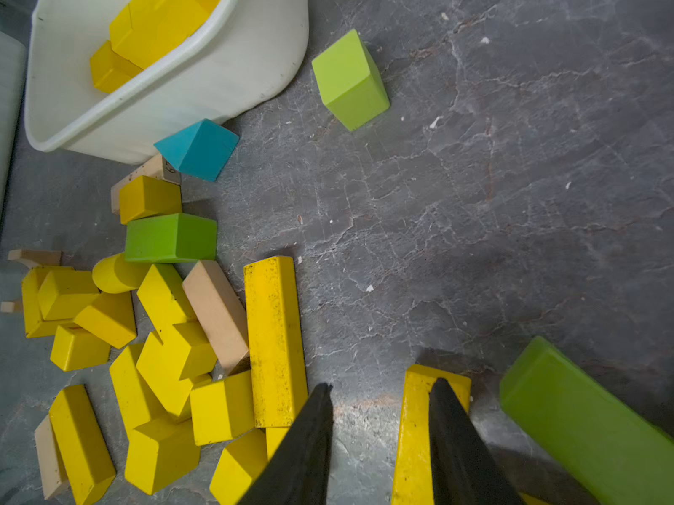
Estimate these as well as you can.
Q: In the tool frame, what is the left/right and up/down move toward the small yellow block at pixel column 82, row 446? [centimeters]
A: The sideways and vertical offset from the gripper's axis to the small yellow block at pixel column 82, row 446 is 24.4 centimeters left and 15.5 centimeters down.
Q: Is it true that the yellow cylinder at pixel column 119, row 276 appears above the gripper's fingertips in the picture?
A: Yep.
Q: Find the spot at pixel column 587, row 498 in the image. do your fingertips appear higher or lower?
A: The fingertips are higher in the image.
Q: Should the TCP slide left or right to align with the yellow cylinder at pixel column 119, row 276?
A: To grasp the yellow cylinder at pixel column 119, row 276, the jaws have to slide left.
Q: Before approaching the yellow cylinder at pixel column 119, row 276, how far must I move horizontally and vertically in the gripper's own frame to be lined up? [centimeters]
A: The sideways and vertical offset from the gripper's axis to the yellow cylinder at pixel column 119, row 276 is 20.2 centimeters left and 3.1 centimeters down.
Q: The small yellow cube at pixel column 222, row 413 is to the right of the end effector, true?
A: nope
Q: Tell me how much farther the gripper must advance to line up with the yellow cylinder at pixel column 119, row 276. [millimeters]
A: Ignoring sideways offset, the yellow cylinder at pixel column 119, row 276 is ahead of the fingertips along the tool axis by 121 millimeters.
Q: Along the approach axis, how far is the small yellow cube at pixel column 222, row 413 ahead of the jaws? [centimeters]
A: For the fingertips to be even with the small yellow cube at pixel column 222, row 413, the arm must advance 3.9 centimeters.
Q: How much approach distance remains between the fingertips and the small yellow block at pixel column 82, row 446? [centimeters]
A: Only counting the approach direction, the small yellow block at pixel column 82, row 446 is forward of the fingertip plane by 7.4 centimeters.
